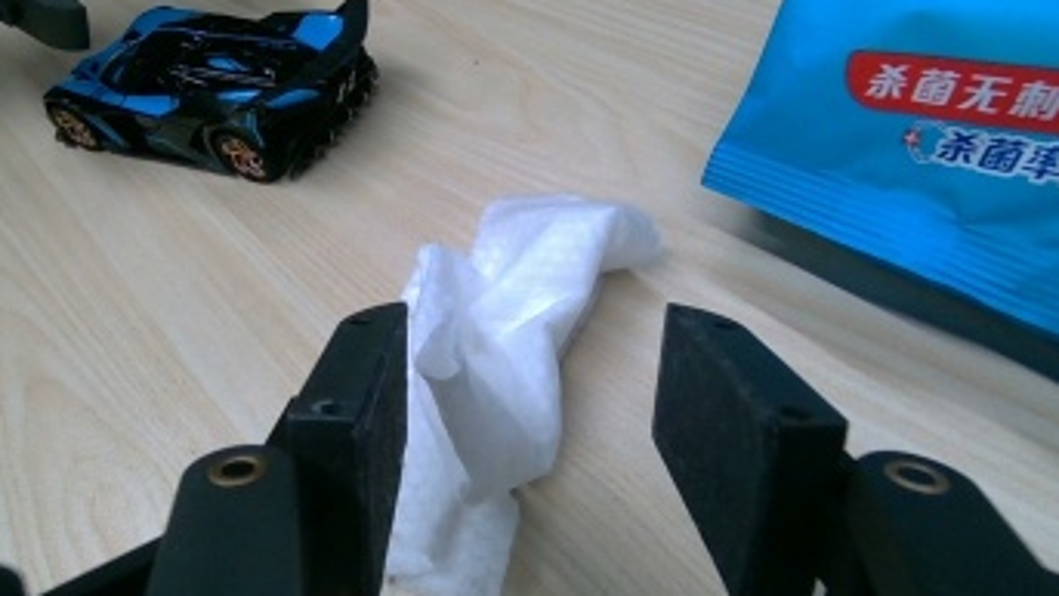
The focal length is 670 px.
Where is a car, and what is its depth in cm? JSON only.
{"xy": [220, 94], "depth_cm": 22.4}
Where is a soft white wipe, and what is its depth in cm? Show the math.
Location: (498, 301)
Opposite edges: (391, 576), (566, 194)
Size in pixels = sqrt((566 - 391)^2 + (576 - 194)^2) = 420 px
True size: about 9.7 cm
Depth = focal length * true size / size in pixels = 670 * 9.7 / 420 = 15.5 cm
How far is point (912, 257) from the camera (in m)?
0.135
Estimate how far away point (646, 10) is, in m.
0.250
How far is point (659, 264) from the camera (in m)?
0.175
